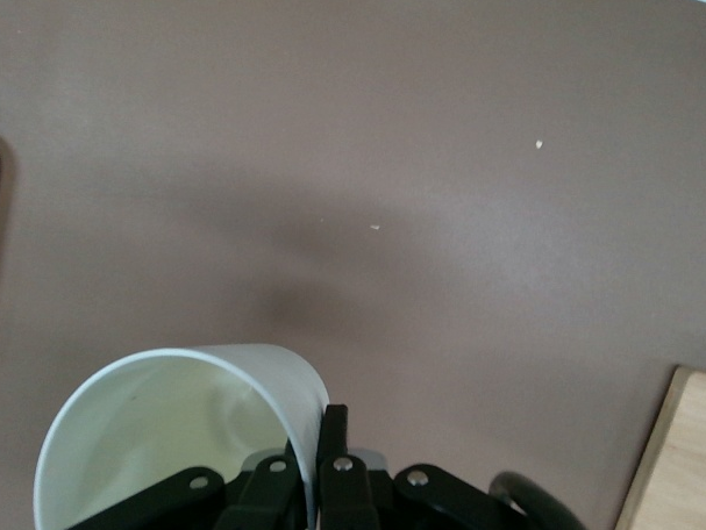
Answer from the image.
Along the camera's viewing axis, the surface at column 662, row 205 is 304 millimeters out.
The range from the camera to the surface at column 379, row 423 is 336 millimeters.
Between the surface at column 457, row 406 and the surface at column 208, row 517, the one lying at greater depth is the surface at column 457, row 406.
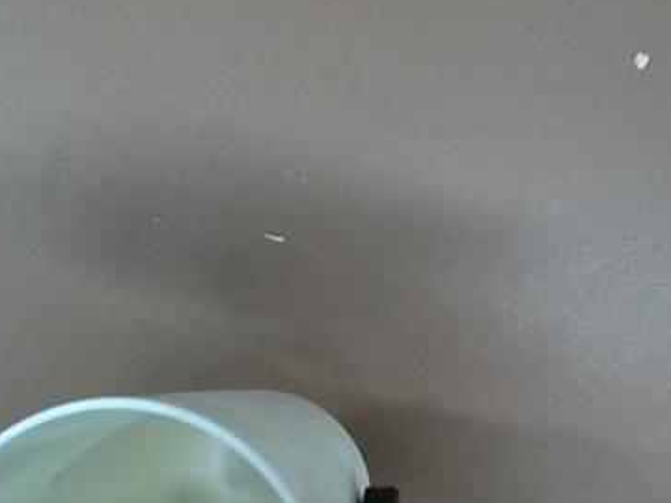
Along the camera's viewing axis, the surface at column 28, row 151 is 245 millimeters out.
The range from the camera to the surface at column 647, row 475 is 213 millimeters.
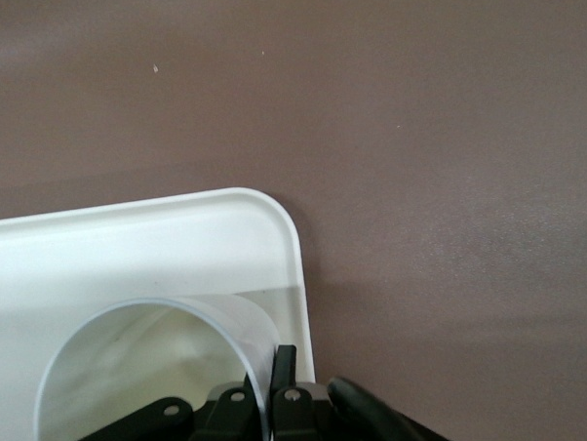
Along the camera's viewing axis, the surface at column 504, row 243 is 194 millimeters out.
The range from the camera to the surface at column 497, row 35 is 207 millimeters.
